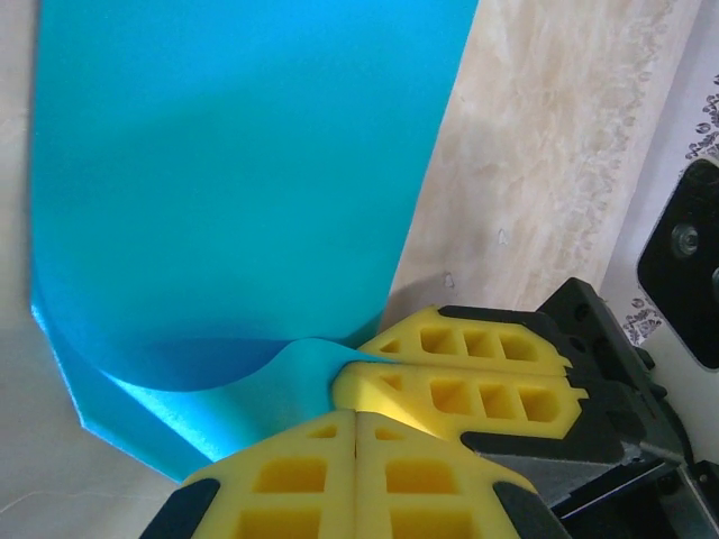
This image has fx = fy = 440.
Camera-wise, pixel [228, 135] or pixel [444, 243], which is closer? Pixel [228, 135].
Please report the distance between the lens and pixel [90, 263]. 68 millimeters.
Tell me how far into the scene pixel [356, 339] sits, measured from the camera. 132 millimeters.
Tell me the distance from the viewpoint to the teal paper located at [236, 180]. 84 millimeters.
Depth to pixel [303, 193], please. 98 millimeters.
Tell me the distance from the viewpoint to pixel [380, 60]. 101 millimeters.
